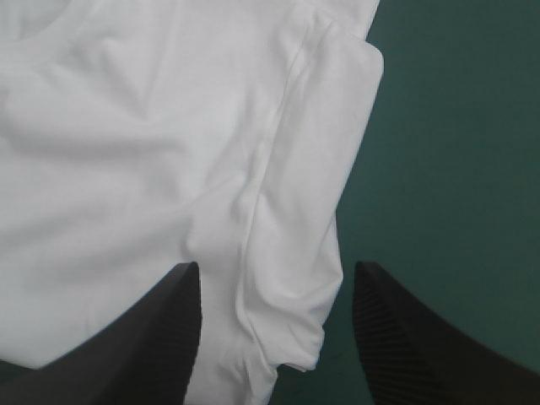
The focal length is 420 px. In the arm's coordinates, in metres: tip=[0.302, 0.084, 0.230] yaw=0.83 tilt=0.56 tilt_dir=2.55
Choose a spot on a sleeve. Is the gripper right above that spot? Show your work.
Sleeve: pixel (291, 282)
Going straight down, the gripper lands at: (290, 278)
Gap right in the image ≈ 0.001 m
Gap up in the image ≈ -0.003 m
Image right, in the arm's axes = (cos(yaw), sin(yaw)) = (cos(0.83), sin(0.83)) = (0.675, 0.738)
Image up, in the arm's axes = (-sin(yaw), cos(yaw)) = (-0.738, 0.675)
Move = gap right × image right + gap up × image up = 0.001 × (0.675, 0.738) + (-0.003) × (-0.738, 0.675) = (0.003, -0.001) m
New position = tip + move = (0.302, 0.084) + (0.003, -0.001) = (0.305, 0.083) m
Distance to move = √(0.003² + (-0.001)²) = 0.003 m
Lined up (within 0.02 m)? 0.003 < 0.02, so yes
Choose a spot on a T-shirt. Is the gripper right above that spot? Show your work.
T-shirt: pixel (177, 131)
Going straight down, the gripper lands at: (290, 278)
Gap right in the image ≈ -0.079 m
Gap up in the image ≈ 0.096 m
Image right, in the arm's axes = (cos(yaw), sin(yaw)) = (cos(0.83), sin(0.83)) = (0.675, 0.738)
Image up, in the arm's axes = (-sin(yaw), cos(yaw)) = (-0.738, 0.675)
Move = gap right × image right + gap up × image up = -0.079 × (0.675, 0.738) + 0.096 × (-0.738, 0.675) = (-0.124, 0.006) m
New position = tip + move = (0.302, 0.084) + (-0.124, 0.006) = (0.178, 0.090) m
Distance to move = √((-0.124)² + 0.006²) = 0.124 m
Lined up (within 0.02 m)? 0.124 ≥ 0.02, so no
